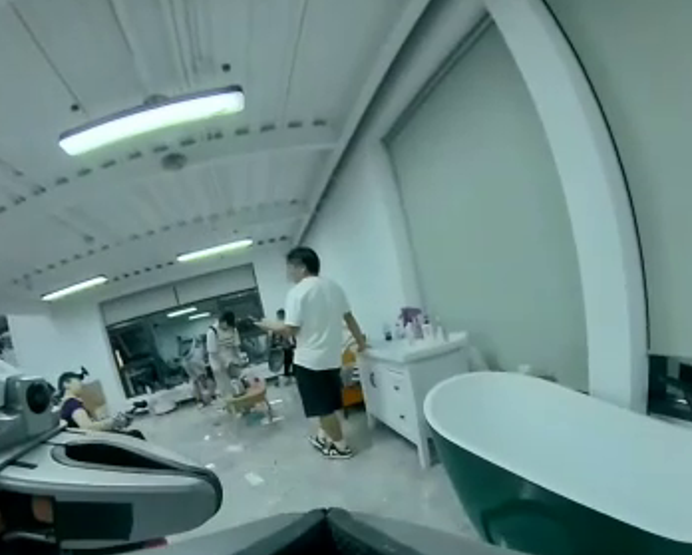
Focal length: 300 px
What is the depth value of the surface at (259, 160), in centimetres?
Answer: 327.1
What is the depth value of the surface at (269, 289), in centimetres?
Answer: 480.2
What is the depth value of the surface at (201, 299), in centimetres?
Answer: 463.6
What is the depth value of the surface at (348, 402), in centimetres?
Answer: 289.6
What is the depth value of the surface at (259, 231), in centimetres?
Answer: 490.6
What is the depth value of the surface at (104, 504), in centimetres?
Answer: 7.1
